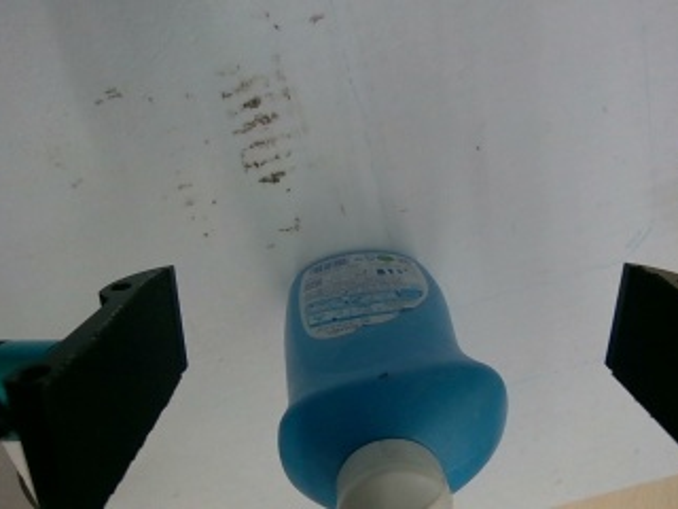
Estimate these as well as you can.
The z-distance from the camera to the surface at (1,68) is 26 cm.
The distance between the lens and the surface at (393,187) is 29 cm.
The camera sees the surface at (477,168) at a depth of 29 cm.
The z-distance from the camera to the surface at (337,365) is 17 cm.
